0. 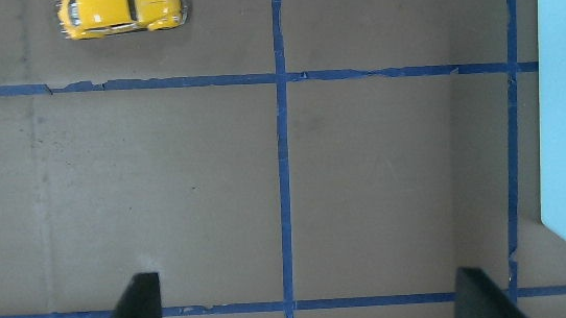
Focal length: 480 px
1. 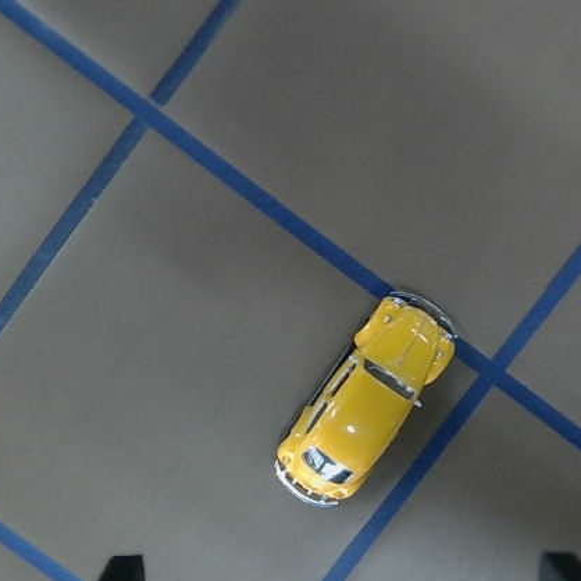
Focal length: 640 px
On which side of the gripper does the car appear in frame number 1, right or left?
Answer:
right
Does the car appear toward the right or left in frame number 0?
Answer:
left
